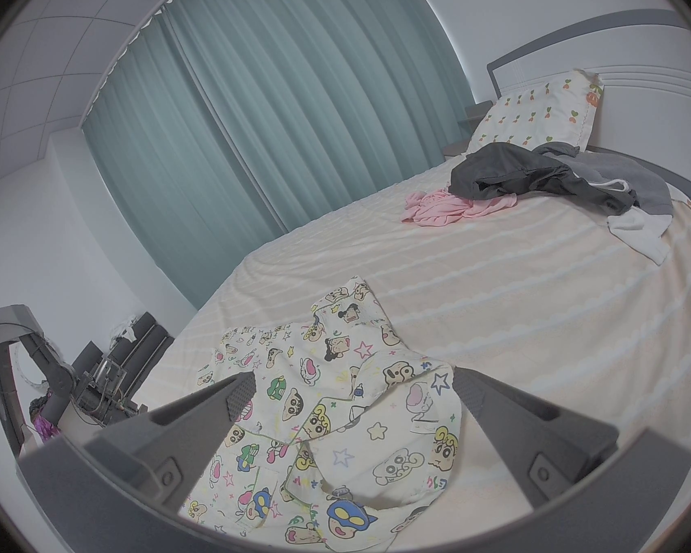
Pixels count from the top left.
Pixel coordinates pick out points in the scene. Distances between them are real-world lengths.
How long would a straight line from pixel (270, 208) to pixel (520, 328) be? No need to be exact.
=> 1.65 meters.
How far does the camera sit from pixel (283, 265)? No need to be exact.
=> 0.88 meters.
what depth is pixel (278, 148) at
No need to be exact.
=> 1.29 meters.
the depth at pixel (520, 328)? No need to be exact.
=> 0.22 meters.
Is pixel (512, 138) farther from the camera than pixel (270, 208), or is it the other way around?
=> Pixel (270, 208).
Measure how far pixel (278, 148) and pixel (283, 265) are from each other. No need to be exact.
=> 0.97 meters.
